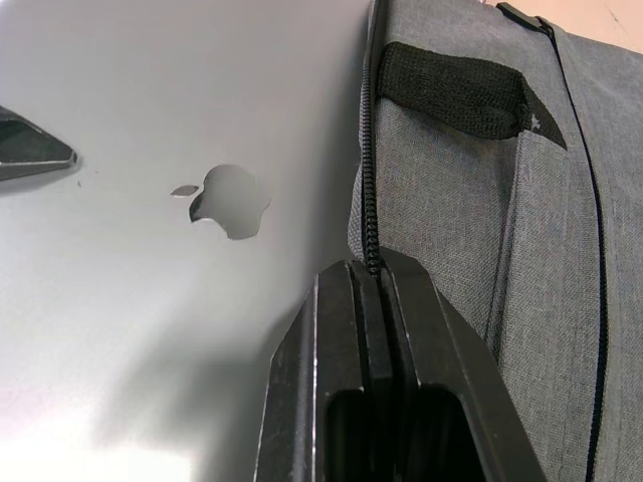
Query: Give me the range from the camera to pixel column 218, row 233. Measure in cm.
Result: 11.3
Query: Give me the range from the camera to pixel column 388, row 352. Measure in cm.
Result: 6.3
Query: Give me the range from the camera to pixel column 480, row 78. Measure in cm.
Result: 12.9
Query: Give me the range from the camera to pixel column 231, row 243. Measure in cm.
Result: 11.2
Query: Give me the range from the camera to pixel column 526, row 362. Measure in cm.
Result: 8.8
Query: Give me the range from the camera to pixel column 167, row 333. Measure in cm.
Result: 9.6
